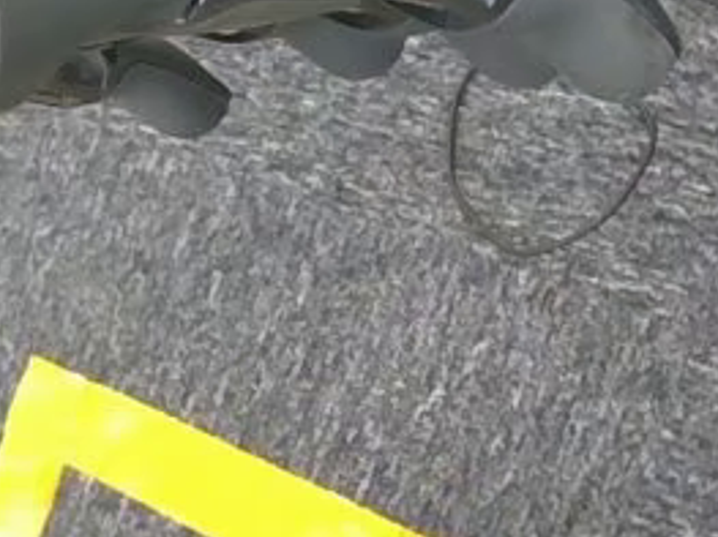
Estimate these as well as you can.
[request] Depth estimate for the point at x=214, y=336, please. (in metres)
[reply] Its depth is about 0.717 metres.
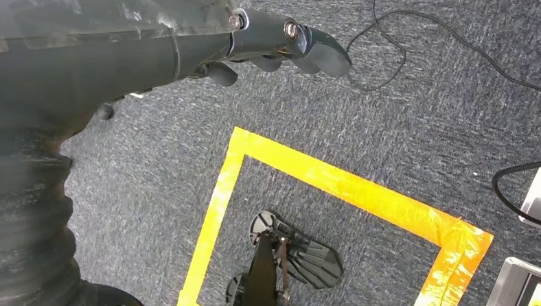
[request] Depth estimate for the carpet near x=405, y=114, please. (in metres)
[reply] Its depth is about 0.550 metres.
